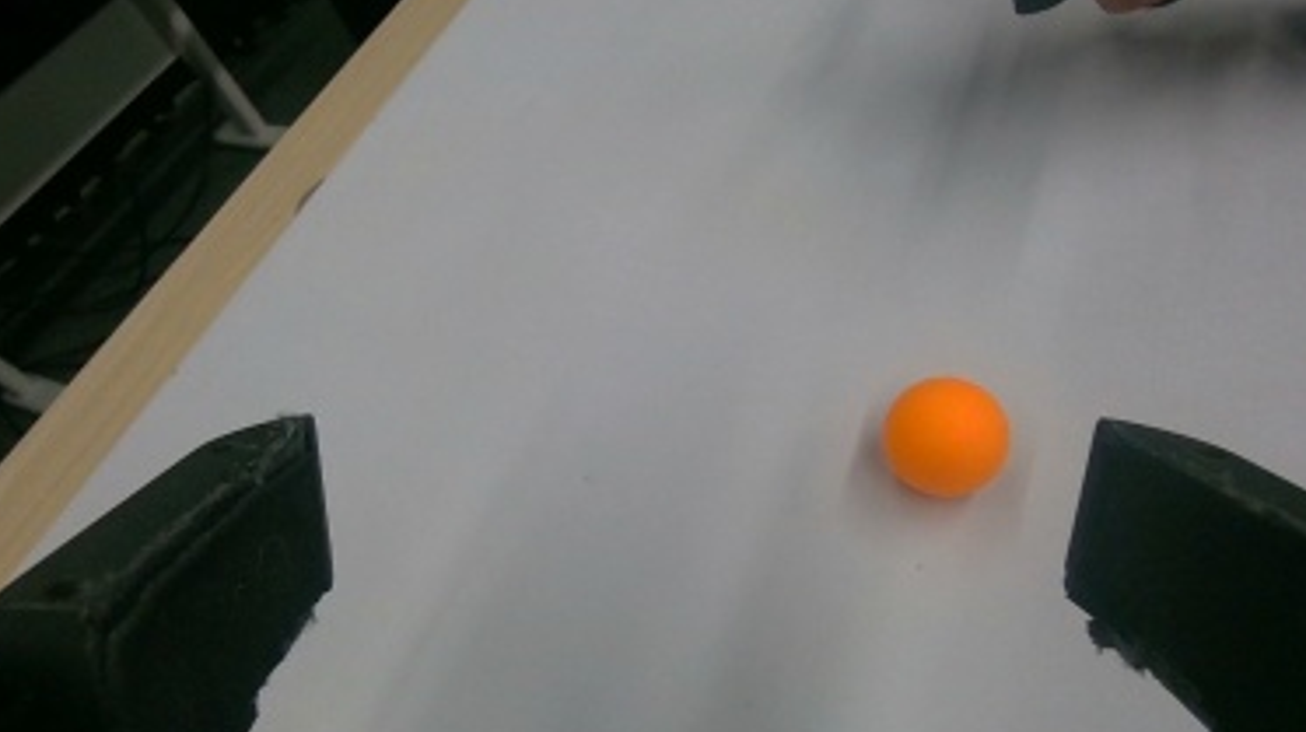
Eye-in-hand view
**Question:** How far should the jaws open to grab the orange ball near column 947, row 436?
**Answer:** 3.8 centimeters.

